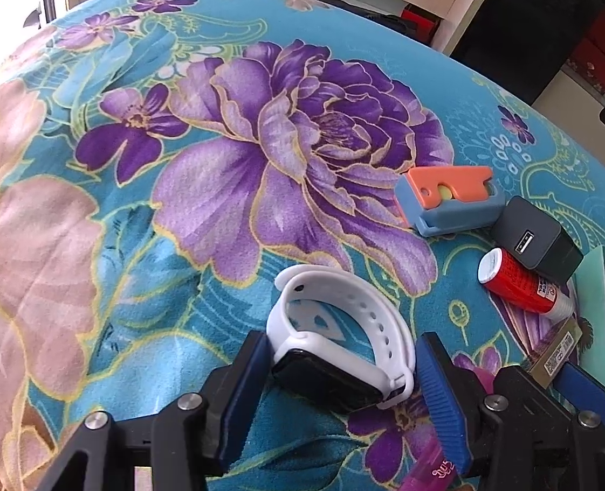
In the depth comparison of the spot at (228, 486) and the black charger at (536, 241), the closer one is the spot at (228, 486).
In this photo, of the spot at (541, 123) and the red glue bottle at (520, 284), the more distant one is the spot at (541, 123).
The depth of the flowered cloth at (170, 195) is 15 centimetres.
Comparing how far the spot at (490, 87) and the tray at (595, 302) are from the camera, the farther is the spot at (490, 87).
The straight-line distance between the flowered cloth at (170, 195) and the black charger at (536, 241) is 19 centimetres.
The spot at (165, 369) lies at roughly 11 centimetres from the camera.
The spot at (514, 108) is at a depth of 27 centimetres.
